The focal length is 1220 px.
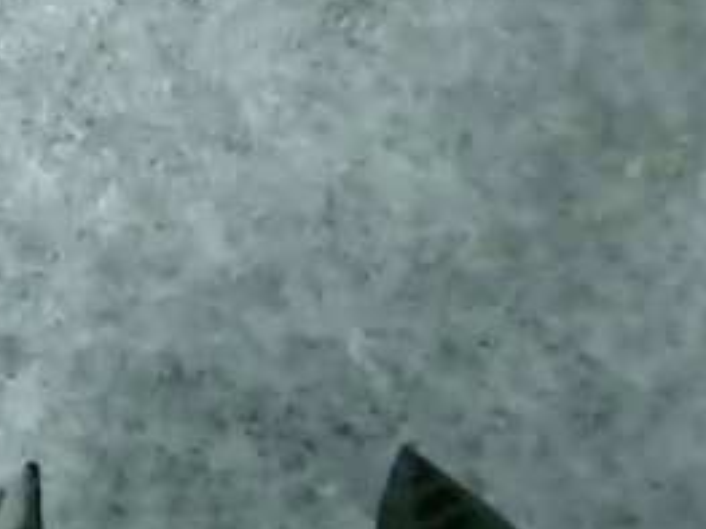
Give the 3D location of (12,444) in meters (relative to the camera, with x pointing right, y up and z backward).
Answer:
(-0.034, -0.018, -0.120)

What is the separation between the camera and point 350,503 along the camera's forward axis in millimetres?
128

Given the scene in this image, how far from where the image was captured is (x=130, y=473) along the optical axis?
12.3 centimetres

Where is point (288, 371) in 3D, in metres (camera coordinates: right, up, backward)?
(-0.007, -0.011, -0.126)

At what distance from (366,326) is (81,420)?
31 mm

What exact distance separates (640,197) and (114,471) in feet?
0.20

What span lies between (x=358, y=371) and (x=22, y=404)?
35 mm

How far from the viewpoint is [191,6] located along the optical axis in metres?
0.12

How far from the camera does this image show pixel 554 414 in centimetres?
13.3

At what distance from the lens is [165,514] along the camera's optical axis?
0.406ft

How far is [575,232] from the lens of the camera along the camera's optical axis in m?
0.13

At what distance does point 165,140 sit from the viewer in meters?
0.12

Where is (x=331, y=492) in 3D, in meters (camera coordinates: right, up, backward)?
(-0.002, -0.024, -0.128)

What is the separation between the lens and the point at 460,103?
130 millimetres

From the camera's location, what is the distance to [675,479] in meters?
0.14

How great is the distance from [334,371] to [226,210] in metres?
0.02

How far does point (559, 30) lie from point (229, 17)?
0.03 metres
